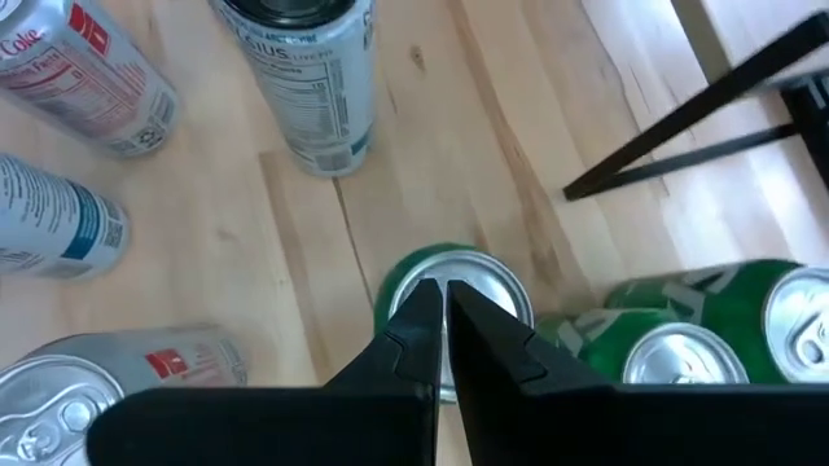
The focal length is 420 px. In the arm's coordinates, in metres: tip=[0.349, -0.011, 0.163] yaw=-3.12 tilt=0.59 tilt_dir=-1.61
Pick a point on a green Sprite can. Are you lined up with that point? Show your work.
Green Sprite can: pixel (447, 260)
Spot straight below the gripper: (417, 316)
Gap right in the picture ~ 0.004 m
Gap up in the picture ~ 0.018 m
Picture right, in the arm's axes = (cos(yaw), sin(yaw)) = (cos(-3.12), sin(-3.12)) = (-1.000, -0.022)
Picture up, in the arm's axes = (-sin(yaw), cos(yaw)) = (0.022, -1.000)
Move = gap right * picture right + gap up * picture up = 0.004 * (-1.000, -0.022) + 0.018 * (0.022, -1.000) = (-0.004, -0.018) m
Target = tip + move = (0.349, -0.011) + (-0.004, -0.018) = (0.345, -0.029) m
Length of the move = sqrt((-0.004)**2 + (-0.018)**2) = 0.018 m
Lined up (within 0.02 m)? 0.018 < 0.02, so yes
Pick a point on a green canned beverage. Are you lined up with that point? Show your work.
Green canned beverage: pixel (645, 348)
Spot straight below the gripper: (417, 316)
Gap right in the picture ~ 0.081 m
Gap up in the picture ~ -0.015 m
Picture right, in the arm's axes = (cos(yaw), sin(yaw)) = (cos(-3.12), sin(-3.12)) = (-1.000, -0.022)
Picture up, in the arm's axes = (-sin(yaw), cos(yaw)) = (0.022, -1.000)
Move = gap right * picture right + gap up * picture up = 0.081 * (-1.000, -0.022) + (-0.015) * (0.022, -1.000) = (-0.081, 0.013) m
Target = tip + move = (0.349, -0.011) + (-0.081, 0.013) = (0.268, 0.002) m
Length of the move = sqrt((-0.081)**2 + 0.013**2) = 0.082 m
Lined up (within 0.02 m)? 0.082 >= 0.02, so no
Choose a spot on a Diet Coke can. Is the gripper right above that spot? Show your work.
Diet Coke can: pixel (91, 368)
Spot straight below the gripper: (417, 316)
Gap right in the picture ~ -0.118 m
Gap up in the picture ~ -0.021 m
Picture right, in the arm's axes = (cos(yaw), sin(yaw)) = (cos(-3.12), sin(-3.12)) = (-1.000, -0.022)
Picture up, in the arm's axes = (-sin(yaw), cos(yaw)) = (0.022, -1.000)
Move = gap right * picture right + gap up * picture up = -0.118 * (-1.000, -0.022) + (-0.021) * (0.022, -1.000) = (0.118, 0.024) m
Target = tip + move = (0.349, -0.011) + (0.118, 0.024) = (0.467, 0.013) m
Length of the move = sqrt(0.118**2 + 0.024**2) = 0.120 m
Lined up (within 0.02 m)? 0.120 >= 0.02, so no
